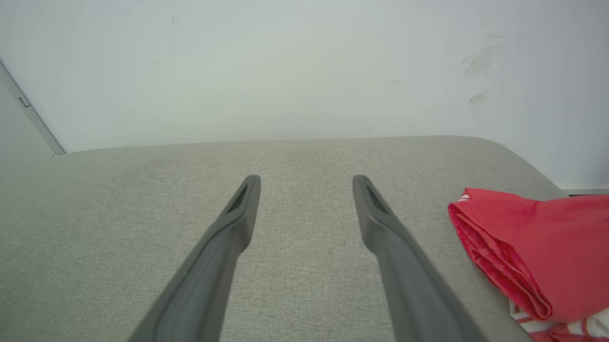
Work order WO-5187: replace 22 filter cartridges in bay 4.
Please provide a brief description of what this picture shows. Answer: Two dark gripper fingers extend over a grey, textured surface beside a pale wall, with a folded red fabric item at the right edge.
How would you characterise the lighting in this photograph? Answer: Bright and fairly even
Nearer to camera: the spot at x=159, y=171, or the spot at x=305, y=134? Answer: spot at x=159, y=171
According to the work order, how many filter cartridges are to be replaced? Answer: The work order calls for 22 filter cartridges to be replaced.
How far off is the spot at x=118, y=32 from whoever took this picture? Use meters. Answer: 0.598
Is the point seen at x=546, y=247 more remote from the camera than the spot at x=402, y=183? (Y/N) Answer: N.
